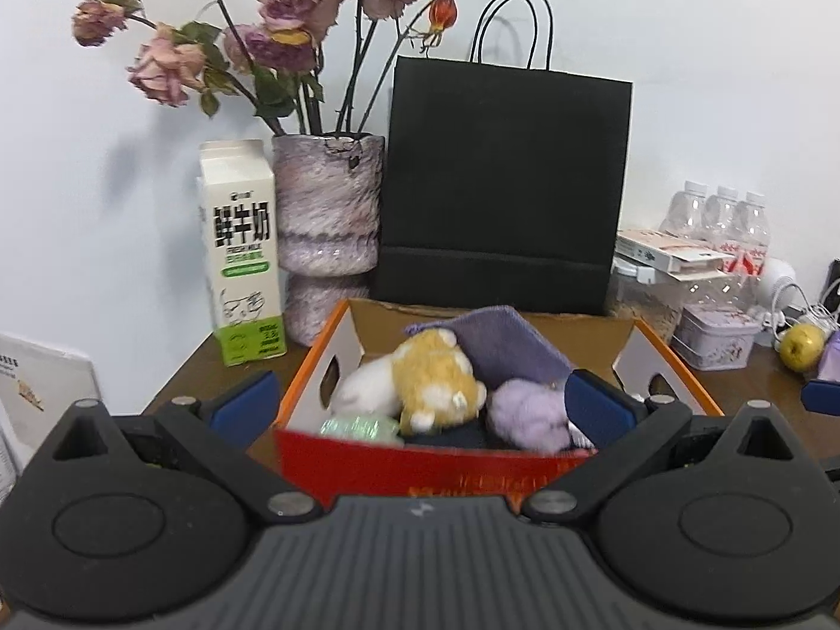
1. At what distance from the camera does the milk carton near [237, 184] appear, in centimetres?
40.3 centimetres
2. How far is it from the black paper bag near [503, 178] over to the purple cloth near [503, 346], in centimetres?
19.1 centimetres
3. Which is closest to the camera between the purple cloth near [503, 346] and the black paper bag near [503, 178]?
The purple cloth
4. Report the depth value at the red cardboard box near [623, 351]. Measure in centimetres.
46.8 centimetres
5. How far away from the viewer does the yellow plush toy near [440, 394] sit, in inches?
11.5 inches
